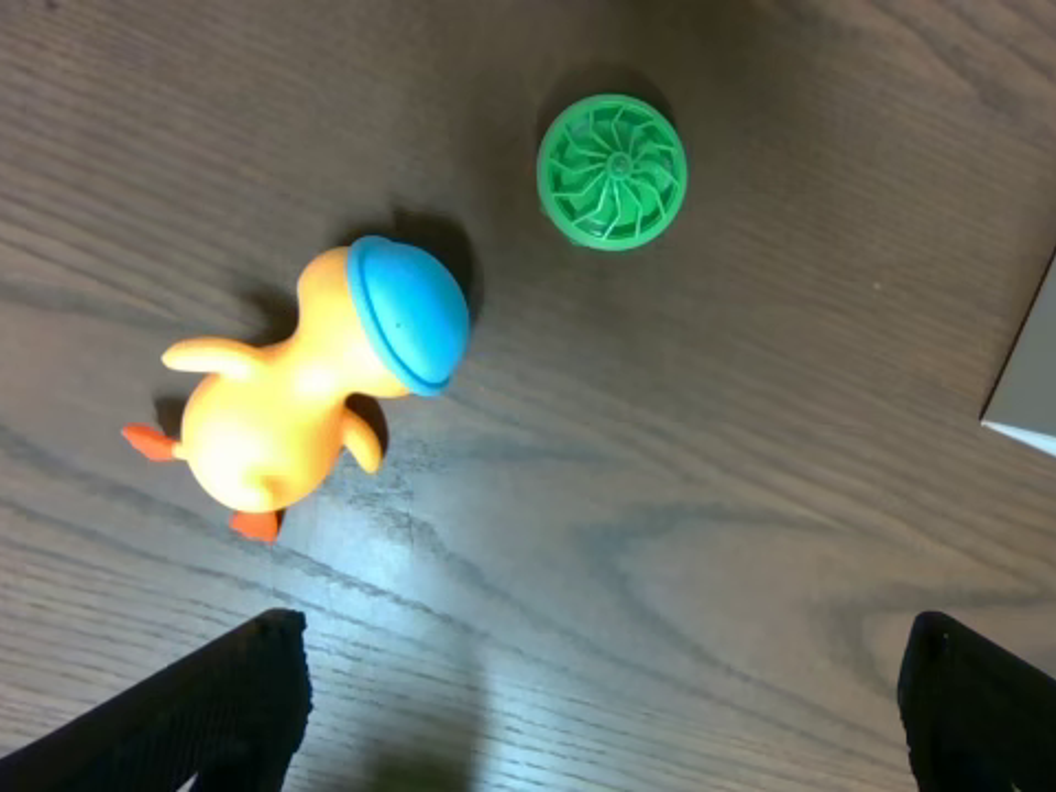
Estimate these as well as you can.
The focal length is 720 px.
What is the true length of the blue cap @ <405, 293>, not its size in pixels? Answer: 5.0 cm
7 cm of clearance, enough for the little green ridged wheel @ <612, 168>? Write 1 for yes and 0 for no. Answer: 1
